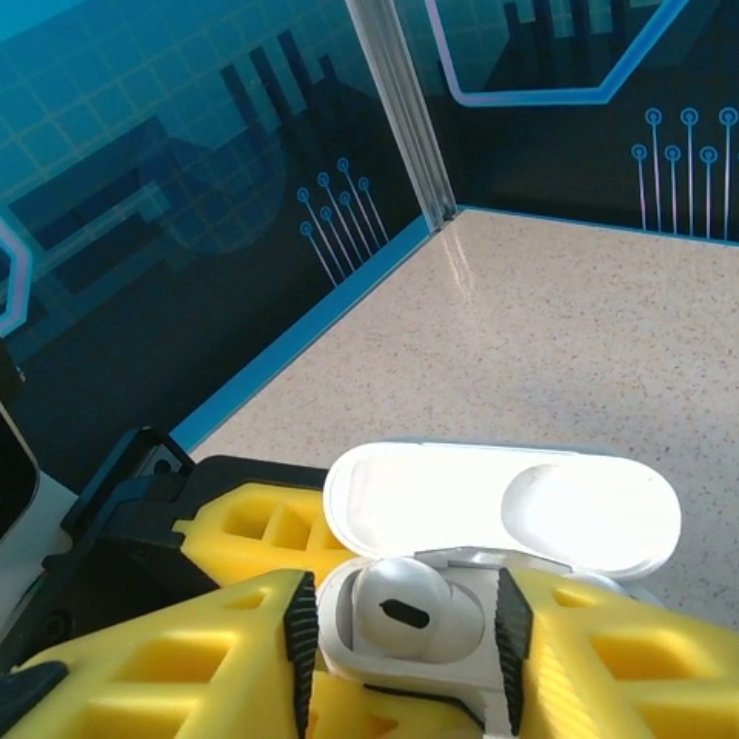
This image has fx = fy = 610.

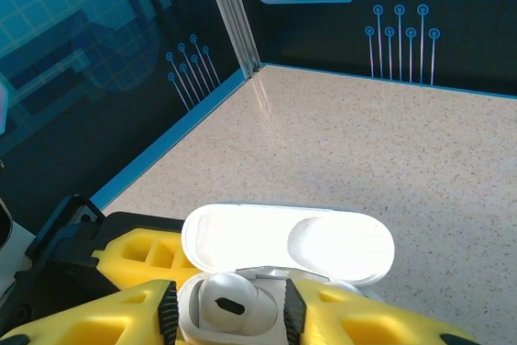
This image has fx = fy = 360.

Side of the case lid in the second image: right.
